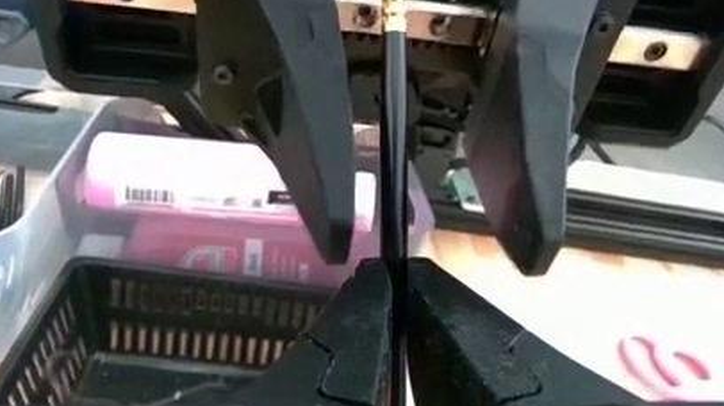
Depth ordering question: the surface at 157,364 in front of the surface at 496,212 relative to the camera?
no
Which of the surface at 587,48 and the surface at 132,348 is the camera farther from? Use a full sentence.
As for the surface at 587,48 and the surface at 132,348, the farther away is the surface at 132,348.
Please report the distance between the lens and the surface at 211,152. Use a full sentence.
In this image, the depth of the surface at 211,152 is roughly 13.0 inches.
